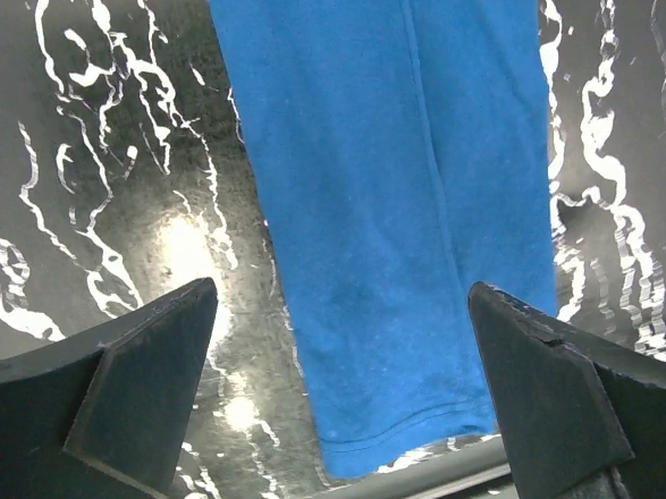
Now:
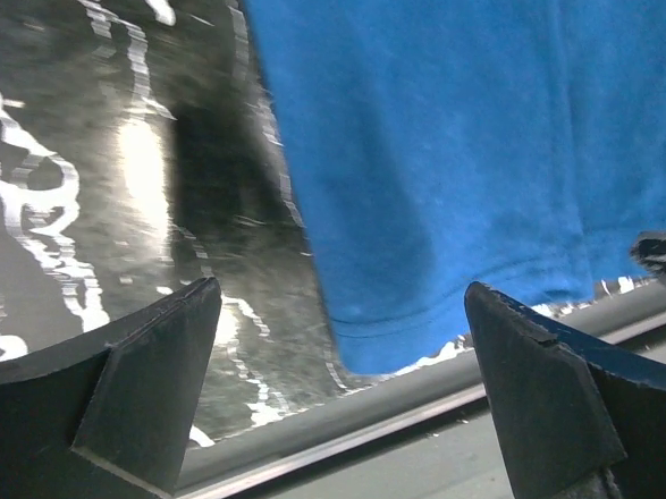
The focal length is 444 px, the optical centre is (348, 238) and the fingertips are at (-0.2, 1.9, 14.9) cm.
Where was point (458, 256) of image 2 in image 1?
[400, 402]
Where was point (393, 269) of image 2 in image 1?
[357, 409]
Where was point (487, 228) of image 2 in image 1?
[420, 382]
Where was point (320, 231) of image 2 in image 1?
[313, 384]
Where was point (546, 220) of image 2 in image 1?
[460, 379]
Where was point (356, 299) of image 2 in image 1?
[334, 427]
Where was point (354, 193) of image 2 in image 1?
[332, 363]
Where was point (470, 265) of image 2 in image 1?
[409, 407]
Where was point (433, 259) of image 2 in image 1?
[383, 404]
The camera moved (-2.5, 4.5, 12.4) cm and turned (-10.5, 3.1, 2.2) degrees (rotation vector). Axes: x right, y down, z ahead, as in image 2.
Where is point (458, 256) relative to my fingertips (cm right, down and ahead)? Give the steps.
Same point in image 1: (400, 402)
Lens distortion: small
Without the rotation = (400, 402) rotated by (10.5, -3.1, -2.2) degrees = (378, 312)
Parallax in x = 378 − 458 = -80 px
Pixels from centre = 378 − 348 = 30 px
Depth = (focal length × move right − pixels from centre × move ahead) / parallax = (444 × (-2.5) − 30 × 12.4) / (-80) = (-1110 − 372) / (-80) = -1482 / (-80) = 18.5 cm
Right of the camera = (x − centre x) × depth / focal length = (458 − 348) × 18.5 / 444 = 4.6 cm
Down from the camera = (y − centre y) × depth / focal length = (256 − 238) × 18.5 / 444 = 0.8 cm
Offset = (right, down, depth) − fingertips = (4.6, 0.8, 18.5) − (-0.2, 1.9, 14.9) = (4.8, -1.1, 3.6) cm
If I closed now, would that point be between the fingertips? no
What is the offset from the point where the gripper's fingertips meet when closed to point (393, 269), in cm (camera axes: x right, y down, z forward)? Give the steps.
Same point in image 1: (357, 409)
Lens distortion: small
Without the rotation = (357, 409) rotated by (10.5, -3.1, -2.2) degrees = (338, 321)
Parallax in x = 338 − 393 = -55 px
Pixels from centre = 338 − 348 = -10 px
Depth = (focal length × move right − pixels from centre × move ahead) / parallax = (444 × (-2.5) − (-10) × 12.4) / (-55) = (-1110 − (-124)) / (-55) = -986 / (-55) = 17.9 cm
Right of the camera = (x − centre x) × depth / focal length = (393 − 348) × 17.9 / 444 = 1.8 cm
Down from the camera = (y − centre y) × depth / focal length = (269 − 238) × 17.9 / 444 = 1.2 cm
Offset = (right, down, depth) − fingertips = (1.8, 1.2, 17.9) − (-0.2, 1.9, 14.9) = (2.0, -0.7, 3.0) cm
If I closed now, would that point be between the fingertips? no
